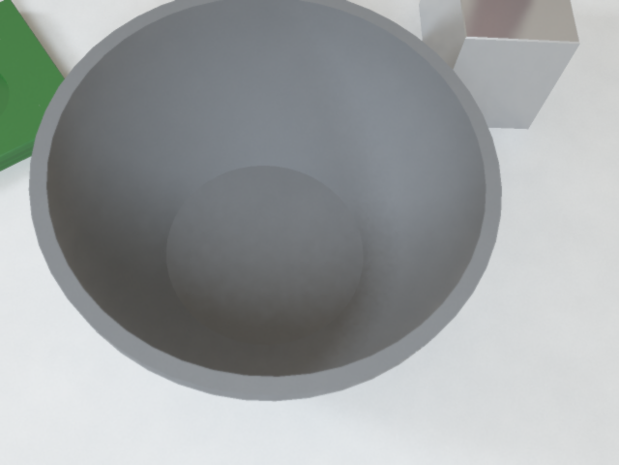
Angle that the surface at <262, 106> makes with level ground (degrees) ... 60
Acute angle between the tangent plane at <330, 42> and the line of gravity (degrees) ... 12
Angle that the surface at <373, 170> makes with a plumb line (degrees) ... 35
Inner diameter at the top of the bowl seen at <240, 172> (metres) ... 0.132
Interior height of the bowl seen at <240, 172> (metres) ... 0.063
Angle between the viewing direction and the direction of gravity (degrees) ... 27
